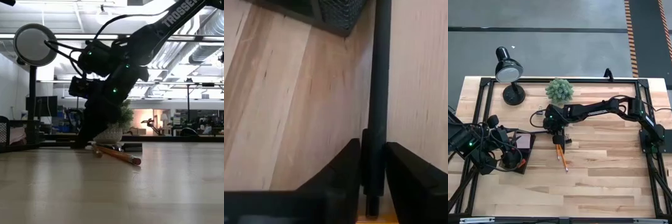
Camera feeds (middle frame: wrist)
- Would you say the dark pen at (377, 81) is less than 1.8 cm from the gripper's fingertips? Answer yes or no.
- No
